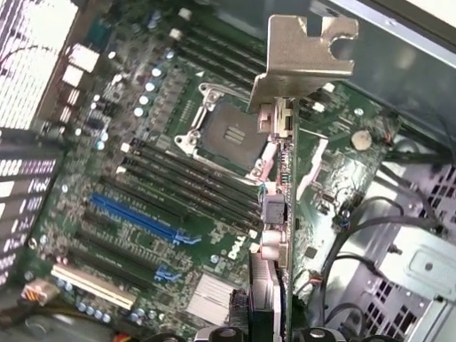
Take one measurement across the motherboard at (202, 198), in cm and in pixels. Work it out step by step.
Real span: about 31.1 cm
Edges: (151, 332), (263, 42)
Apparent span = sqrt((263 - 151)^2 + (332 - 42)^2) = 311 px
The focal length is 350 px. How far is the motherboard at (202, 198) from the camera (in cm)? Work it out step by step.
Distance = focal length * real span / apparent span = 350 * 31.1 / 311 = 35.0 cm
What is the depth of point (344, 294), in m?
0.380
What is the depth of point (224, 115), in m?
0.338
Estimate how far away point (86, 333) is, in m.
0.342
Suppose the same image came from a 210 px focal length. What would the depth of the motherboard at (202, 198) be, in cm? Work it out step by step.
Distance = focal length * real span / apparent span = 210 * 31.1 / 311 = 21.0 cm
